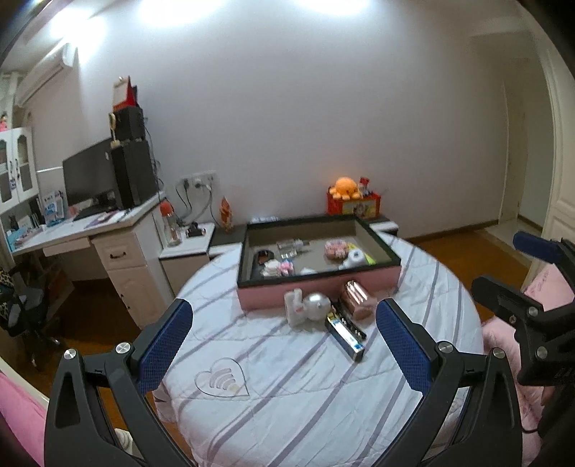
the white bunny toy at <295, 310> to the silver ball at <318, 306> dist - 3.2 centimetres
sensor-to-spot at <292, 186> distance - 143.8 centimetres
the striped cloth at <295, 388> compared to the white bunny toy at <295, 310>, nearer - the striped cloth
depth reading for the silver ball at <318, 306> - 29.4 centimetres
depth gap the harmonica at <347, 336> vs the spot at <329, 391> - 5.5 centimetres
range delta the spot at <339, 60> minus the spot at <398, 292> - 76.7 centimetres
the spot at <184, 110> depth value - 111.4 centimetres
